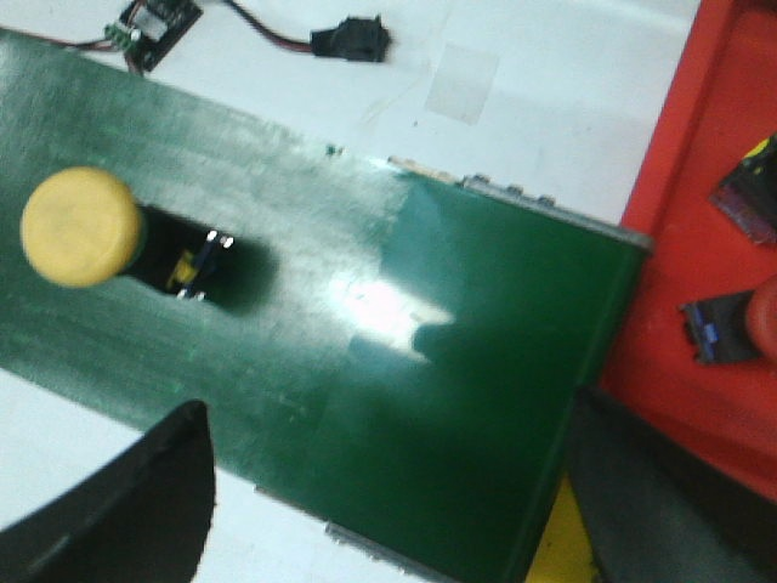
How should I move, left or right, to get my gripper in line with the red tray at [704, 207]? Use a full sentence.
To reach the red tray at [704, 207], the hand has to go right.
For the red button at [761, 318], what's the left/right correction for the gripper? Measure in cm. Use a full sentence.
I need to move sideways to line up with the red button at [761, 318], and the move is 13.3 cm to the right.
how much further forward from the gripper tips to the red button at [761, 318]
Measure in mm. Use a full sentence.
In the pointing direction, the distance still to close between the jaws and the red button at [761, 318] is 103 mm.
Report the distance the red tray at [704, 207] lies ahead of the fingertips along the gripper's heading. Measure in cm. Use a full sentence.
Counting only the direction the gripper points, the red tray at [704, 207] is ahead of the jaw tips by 19.3 cm.
